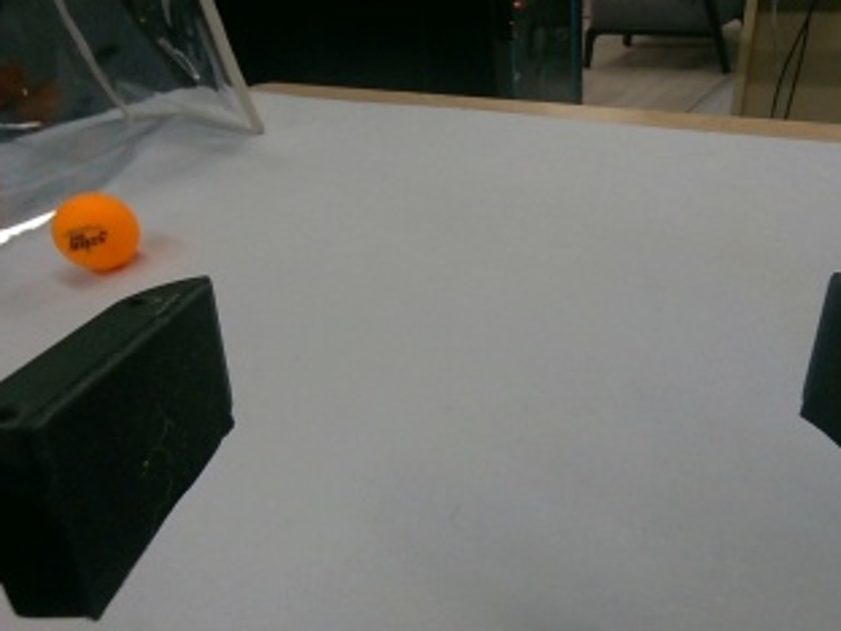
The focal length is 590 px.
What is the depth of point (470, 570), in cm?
15.2
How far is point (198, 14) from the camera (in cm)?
47.7
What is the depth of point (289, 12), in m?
1.304
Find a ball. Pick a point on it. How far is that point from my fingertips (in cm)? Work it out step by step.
Where the fingertips would meet: pixel (519, 341), depth ~ 11.2 cm
Ball: pixel (98, 233), depth ~ 29.7 cm
Ahead = object depth - fingertip depth = 29.7 - 11.2 = 18.5 cm
Right of the fingertips ~ -20.0 cm
Down from the fingertips ~ -4.4 cm
Distance = sqrt(ahead**2 + right**2 + down**2) = sqrt(18.5**2 + (-20.0)**2 + (-4.4)**2) = 27.6 cm
